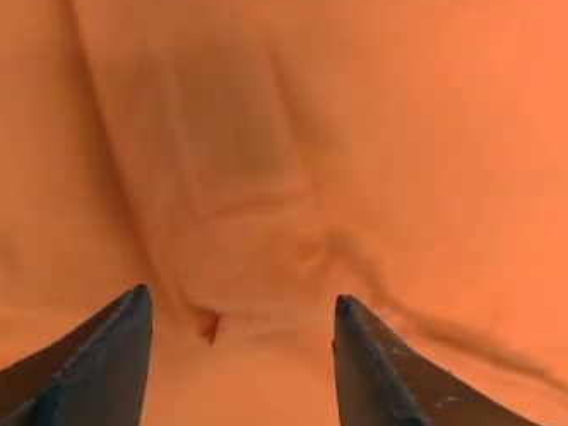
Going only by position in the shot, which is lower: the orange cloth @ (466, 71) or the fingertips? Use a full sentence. The fingertips are lower in the shot.
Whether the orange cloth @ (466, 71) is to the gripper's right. yes
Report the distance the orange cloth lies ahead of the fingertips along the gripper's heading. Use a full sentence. The forward offset of the orange cloth from the gripper's fingertips along the tool axis is 0.105 m.
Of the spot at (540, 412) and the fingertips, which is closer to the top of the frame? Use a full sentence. The fingertips are closer to the top edge than the spot at (540, 412).
